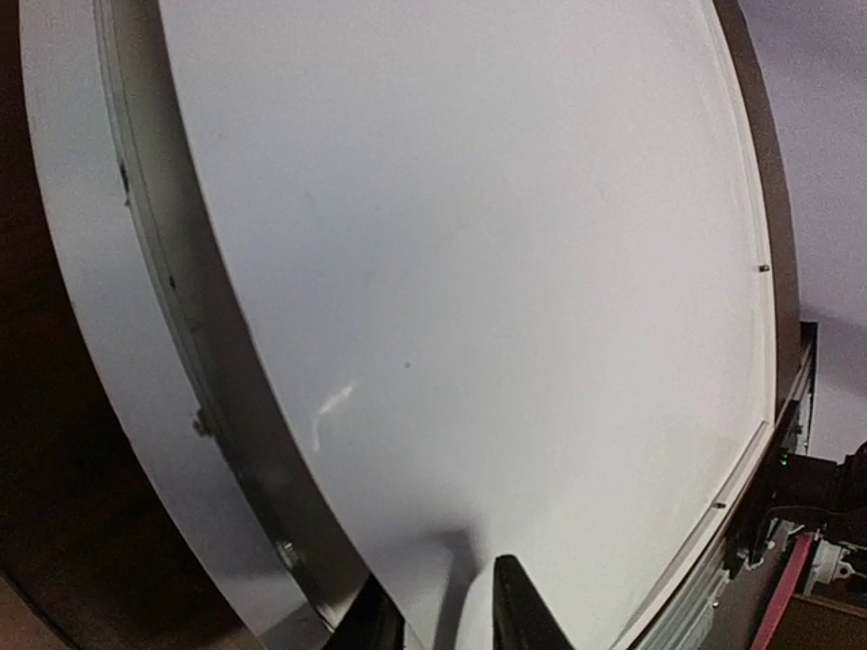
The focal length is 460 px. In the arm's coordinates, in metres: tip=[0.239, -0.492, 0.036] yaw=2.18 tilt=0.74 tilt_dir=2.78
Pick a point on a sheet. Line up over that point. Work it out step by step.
Sheet: pixel (474, 271)
Where the gripper would land: (416, 551)
Gap right in the picture ≈ 0.019 m
Gap up in the picture ≈ 0.069 m
Picture right, in the arm's axes = (cos(yaw), sin(yaw)) = (cos(2.18), sin(2.18)) = (-0.572, 0.820)
Picture up, in the arm's axes = (-sin(yaw), cos(yaw)) = (-0.820, -0.572)
Move = gap right · picture right + gap up · picture up = 0.019 · (-0.572, 0.820) + 0.069 · (-0.820, -0.572) = (-0.067, -0.024) m
New position = tip + move = (0.239, -0.492) + (-0.067, -0.024) = (0.172, -0.516) m
Distance to move = √((-0.067)² + (-0.024)²) = 0.071 m
Lined up before the move (within 0.02 m)? 0.071 ≥ 0.02, so no
